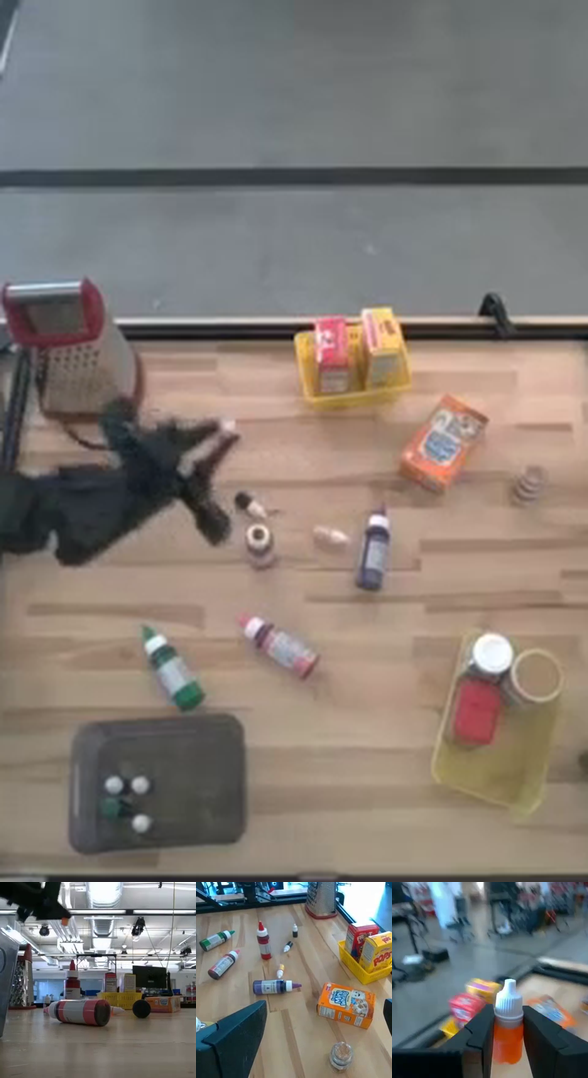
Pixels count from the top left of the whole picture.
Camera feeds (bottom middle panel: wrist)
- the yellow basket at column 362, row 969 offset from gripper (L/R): right 11.7 centimeters
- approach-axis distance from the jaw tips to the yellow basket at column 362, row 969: 34.4 centimeters
